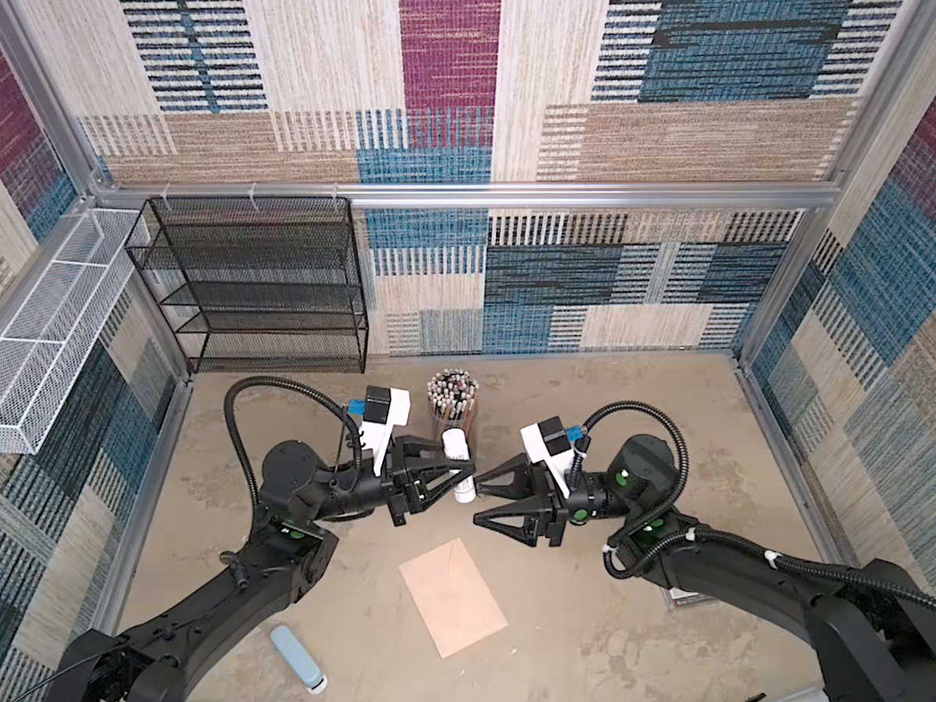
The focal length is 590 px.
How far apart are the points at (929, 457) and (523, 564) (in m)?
0.579
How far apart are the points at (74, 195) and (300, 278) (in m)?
0.372
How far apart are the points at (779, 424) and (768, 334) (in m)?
0.182
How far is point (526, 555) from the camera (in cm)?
93.8
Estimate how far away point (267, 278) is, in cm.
111.2
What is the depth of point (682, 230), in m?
1.051
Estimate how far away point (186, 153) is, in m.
0.910
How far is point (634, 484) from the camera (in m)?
0.629
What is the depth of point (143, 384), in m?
1.127
